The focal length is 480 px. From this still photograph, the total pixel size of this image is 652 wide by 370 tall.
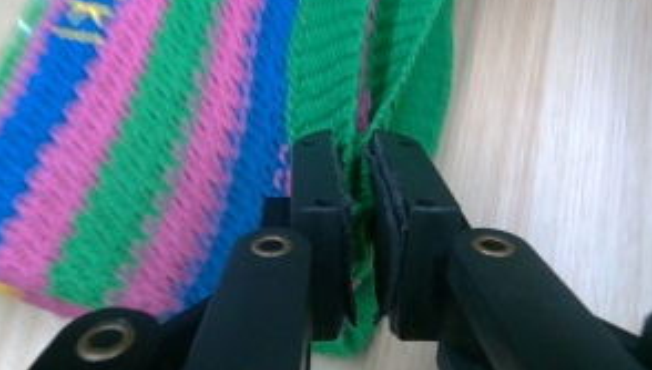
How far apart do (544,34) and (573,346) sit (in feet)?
0.376

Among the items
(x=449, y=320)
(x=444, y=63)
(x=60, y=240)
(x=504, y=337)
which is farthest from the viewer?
(x=444, y=63)

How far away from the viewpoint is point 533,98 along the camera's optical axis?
0.137 m

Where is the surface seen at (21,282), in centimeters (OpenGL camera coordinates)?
(-7.2, -2.3, -11.2)

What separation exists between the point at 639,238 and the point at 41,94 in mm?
155

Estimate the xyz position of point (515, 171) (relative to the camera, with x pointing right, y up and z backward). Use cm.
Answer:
(5.1, 0.4, -13.0)

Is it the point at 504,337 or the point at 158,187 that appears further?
the point at 158,187

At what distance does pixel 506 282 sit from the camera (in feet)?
0.216

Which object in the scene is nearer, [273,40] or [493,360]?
[493,360]

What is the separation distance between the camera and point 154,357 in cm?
5.8

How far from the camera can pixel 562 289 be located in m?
0.064

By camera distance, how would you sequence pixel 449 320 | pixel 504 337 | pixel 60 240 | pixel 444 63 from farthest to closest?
pixel 444 63
pixel 60 240
pixel 449 320
pixel 504 337

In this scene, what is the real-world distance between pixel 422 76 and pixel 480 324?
0.267 ft

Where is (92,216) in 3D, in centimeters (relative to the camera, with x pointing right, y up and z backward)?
(-5.5, -0.7, -11.2)

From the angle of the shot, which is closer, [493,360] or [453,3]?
[493,360]

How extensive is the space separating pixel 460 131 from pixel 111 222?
0.094 meters

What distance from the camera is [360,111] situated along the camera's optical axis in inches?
4.57

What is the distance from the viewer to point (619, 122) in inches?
5.16

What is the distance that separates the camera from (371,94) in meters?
0.122

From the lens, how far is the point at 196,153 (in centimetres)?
12.0

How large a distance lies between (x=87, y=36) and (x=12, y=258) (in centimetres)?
6.2

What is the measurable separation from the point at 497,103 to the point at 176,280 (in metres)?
0.099

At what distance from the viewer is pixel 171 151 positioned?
120 millimetres
